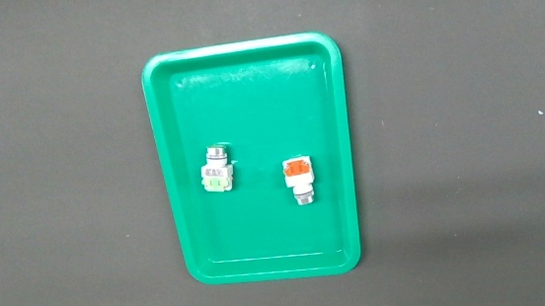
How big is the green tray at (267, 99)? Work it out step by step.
Physical span ≈ 33.2 cm
Edges: (238, 42), (267, 279)
Span in the image = √((267 − 238)² + (279 − 42)²) = 239 px
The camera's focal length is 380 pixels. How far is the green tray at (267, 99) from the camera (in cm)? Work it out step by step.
Distance = focal length × physical span ÷ span in the image = 380 × 33.2 ÷ 239 = 52.8 cm
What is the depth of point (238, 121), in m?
0.54
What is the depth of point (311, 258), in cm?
58.5
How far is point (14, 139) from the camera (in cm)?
56.5
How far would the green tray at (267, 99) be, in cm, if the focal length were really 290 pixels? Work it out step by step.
Distance = focal length × physical span ÷ span in the image = 290 × 33.2 ÷ 239 = 40.3 cm
